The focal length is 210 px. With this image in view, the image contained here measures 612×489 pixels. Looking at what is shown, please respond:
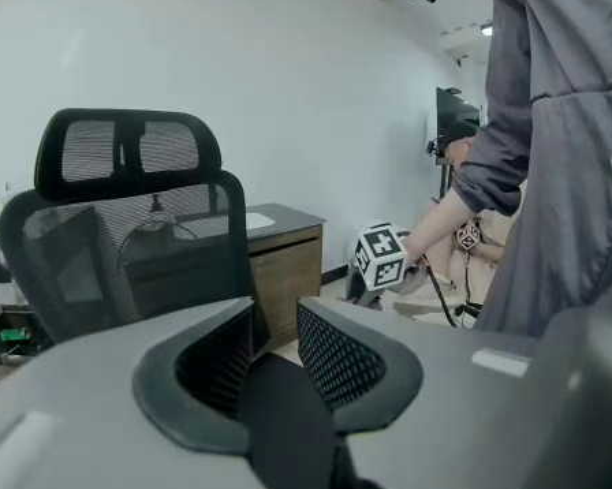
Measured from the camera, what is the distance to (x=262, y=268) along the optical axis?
2.573 feet

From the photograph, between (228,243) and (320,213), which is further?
(320,213)

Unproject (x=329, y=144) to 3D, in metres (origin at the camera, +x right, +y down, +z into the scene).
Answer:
(0.176, -0.666, 1.283)

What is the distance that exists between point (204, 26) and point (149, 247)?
118.2 centimetres

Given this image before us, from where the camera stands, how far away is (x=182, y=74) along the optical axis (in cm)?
67.6

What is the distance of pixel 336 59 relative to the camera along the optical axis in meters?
1.089

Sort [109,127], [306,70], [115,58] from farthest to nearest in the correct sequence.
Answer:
1. [306,70]
2. [115,58]
3. [109,127]

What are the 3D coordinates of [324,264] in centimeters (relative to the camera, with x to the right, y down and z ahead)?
(14.1, 15.2, 161.2)

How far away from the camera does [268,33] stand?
0.801 metres

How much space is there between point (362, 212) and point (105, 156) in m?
1.637

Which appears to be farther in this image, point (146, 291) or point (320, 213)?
point (320, 213)

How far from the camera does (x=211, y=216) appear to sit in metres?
0.449

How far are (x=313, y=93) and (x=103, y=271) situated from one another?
1376mm

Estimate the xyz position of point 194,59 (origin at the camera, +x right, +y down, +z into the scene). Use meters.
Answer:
(-0.541, -0.912, 0.673)

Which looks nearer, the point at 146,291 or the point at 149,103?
the point at 146,291

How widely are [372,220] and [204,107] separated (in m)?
1.506

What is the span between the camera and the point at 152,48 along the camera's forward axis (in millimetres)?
538

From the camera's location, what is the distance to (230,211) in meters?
0.486

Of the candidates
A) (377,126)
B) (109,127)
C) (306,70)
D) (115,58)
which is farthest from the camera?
(377,126)

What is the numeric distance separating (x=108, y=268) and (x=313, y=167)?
1211 mm

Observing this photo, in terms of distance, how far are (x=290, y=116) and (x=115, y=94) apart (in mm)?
960

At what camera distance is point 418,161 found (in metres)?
1.919

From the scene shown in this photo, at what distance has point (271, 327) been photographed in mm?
916
